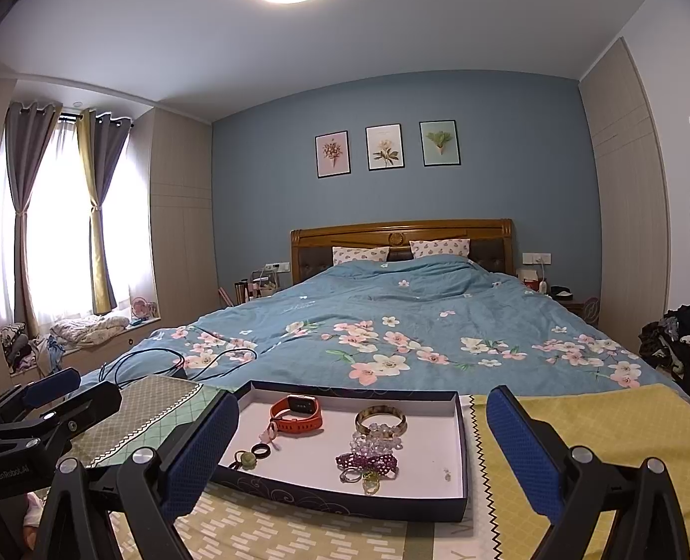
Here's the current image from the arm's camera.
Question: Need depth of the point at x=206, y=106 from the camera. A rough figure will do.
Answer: 8 ft.

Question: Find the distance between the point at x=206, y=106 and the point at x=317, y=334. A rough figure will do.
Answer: 9 ft.

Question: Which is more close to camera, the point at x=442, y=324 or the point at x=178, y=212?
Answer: The point at x=442, y=324.

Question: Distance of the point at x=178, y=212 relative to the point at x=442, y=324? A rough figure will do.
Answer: 8 ft.

